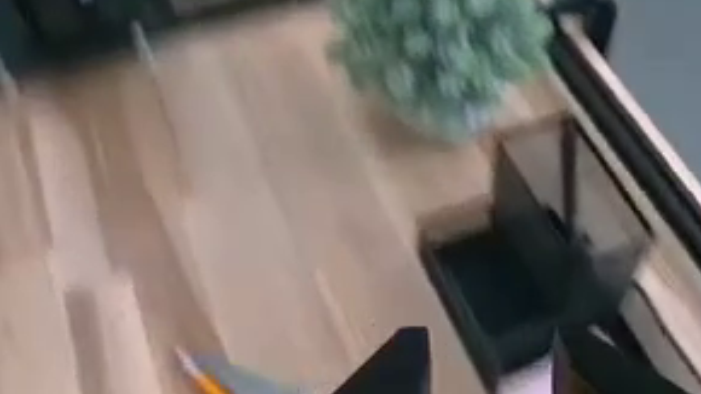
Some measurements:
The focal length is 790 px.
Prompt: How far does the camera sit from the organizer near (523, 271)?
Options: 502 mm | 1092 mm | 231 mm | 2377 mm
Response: 502 mm

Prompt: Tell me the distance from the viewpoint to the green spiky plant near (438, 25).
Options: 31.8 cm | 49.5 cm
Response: 49.5 cm

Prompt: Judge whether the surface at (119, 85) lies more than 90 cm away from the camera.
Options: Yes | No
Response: No

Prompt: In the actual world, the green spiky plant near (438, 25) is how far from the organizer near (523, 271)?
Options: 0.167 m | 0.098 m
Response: 0.167 m

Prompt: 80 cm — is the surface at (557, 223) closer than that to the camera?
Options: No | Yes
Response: Yes

